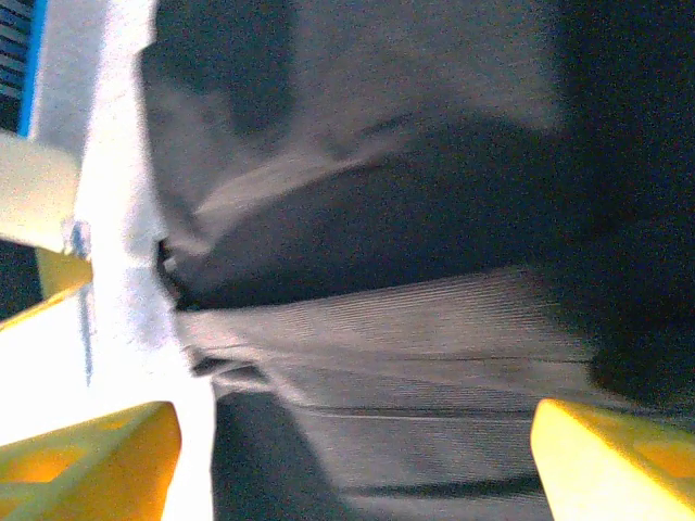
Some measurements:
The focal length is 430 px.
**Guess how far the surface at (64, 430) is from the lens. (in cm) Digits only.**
7.6

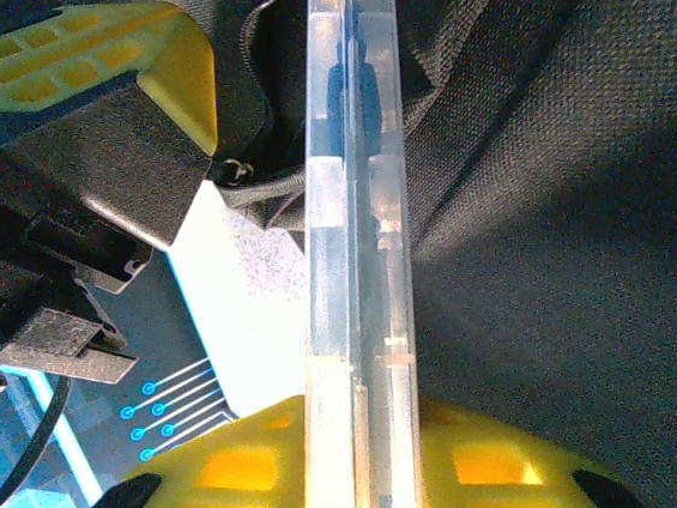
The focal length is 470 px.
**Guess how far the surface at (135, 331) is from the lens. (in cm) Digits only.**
72.4

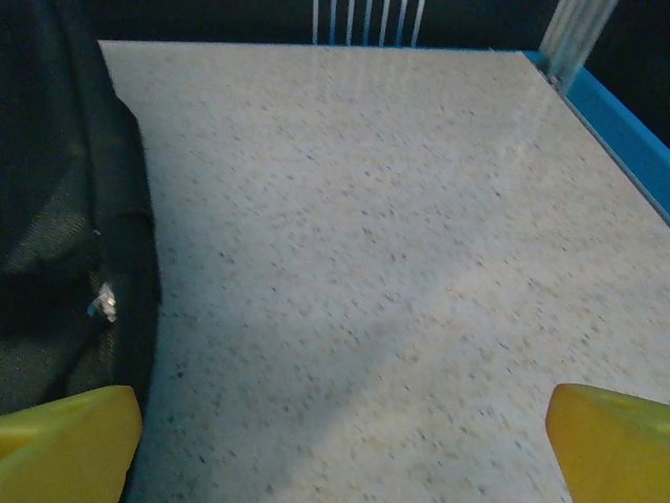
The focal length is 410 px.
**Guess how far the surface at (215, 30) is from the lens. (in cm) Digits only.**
42.5

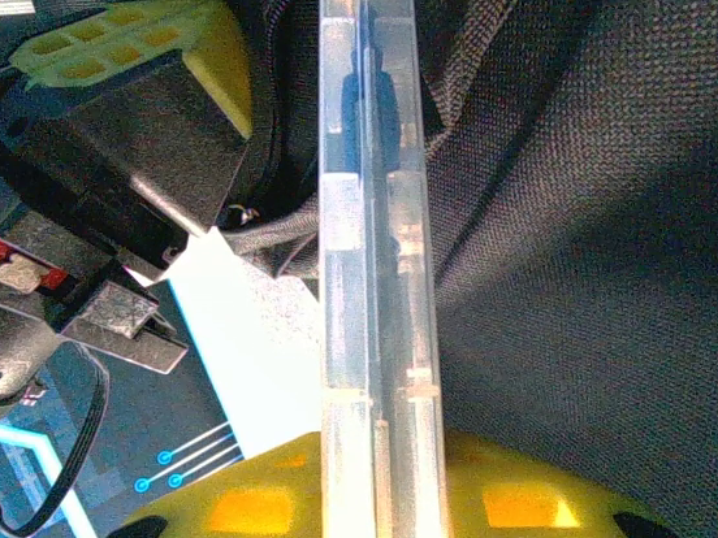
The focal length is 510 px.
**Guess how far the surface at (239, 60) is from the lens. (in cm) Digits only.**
15.7

